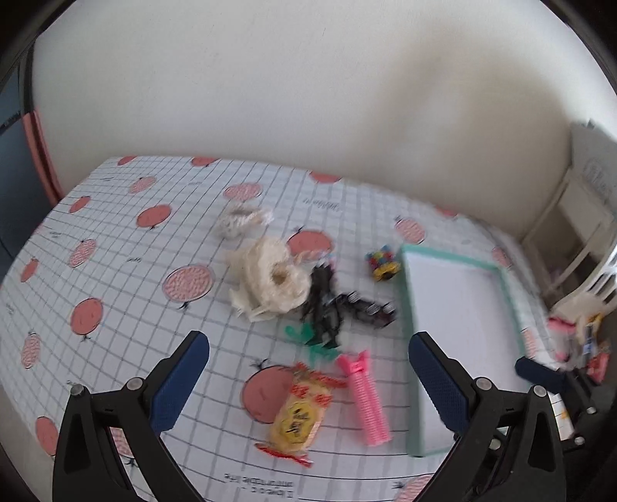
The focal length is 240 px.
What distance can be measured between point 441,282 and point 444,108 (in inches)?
14.42

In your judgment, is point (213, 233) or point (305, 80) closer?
point (213, 233)

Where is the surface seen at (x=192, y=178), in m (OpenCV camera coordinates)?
(-0.245, -0.186, 0.438)

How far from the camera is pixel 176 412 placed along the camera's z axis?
2.59 inches

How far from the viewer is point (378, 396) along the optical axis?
22.8cm

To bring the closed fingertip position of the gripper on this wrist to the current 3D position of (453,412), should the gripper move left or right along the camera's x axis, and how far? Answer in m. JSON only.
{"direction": "right", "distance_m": 0.051}

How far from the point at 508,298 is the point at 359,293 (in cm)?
28.9

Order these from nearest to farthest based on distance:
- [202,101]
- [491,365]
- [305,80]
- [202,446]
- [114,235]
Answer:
[202,446] < [491,365] < [114,235] < [305,80] < [202,101]

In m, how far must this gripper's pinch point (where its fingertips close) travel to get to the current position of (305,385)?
0.110

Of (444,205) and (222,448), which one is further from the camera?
(444,205)

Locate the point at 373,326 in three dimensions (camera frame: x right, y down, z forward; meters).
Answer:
(0.082, 0.075, 0.283)

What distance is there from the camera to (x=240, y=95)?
426 millimetres

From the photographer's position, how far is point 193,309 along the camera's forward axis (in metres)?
0.267

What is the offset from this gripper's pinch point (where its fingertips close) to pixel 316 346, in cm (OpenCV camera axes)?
(1.0, 5.5, 12.8)

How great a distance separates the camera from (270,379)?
0.755 feet

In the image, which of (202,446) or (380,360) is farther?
(380,360)

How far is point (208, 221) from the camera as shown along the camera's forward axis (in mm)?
364

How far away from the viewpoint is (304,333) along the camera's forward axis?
0.263m

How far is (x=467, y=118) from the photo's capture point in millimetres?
349

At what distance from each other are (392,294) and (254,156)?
46.1cm

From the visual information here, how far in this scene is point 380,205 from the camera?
0.448 metres

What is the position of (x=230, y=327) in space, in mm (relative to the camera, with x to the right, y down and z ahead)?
(-90, 71, 261)

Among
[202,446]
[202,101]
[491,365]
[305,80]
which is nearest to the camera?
[202,446]

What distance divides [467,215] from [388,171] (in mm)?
256

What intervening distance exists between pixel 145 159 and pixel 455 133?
0.773 m

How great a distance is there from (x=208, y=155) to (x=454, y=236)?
2.079 feet

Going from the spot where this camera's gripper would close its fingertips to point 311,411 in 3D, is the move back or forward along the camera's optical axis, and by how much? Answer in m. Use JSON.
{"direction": "forward", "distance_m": 0.061}
